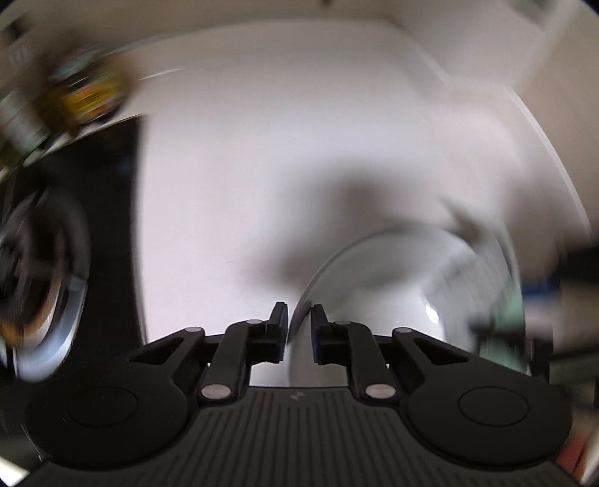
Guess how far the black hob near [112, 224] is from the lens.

24.1 cm.

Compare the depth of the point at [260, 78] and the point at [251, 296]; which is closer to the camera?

The point at [251, 296].

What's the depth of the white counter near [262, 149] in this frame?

28.6 cm.

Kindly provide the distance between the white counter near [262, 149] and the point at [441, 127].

25.3 cm.

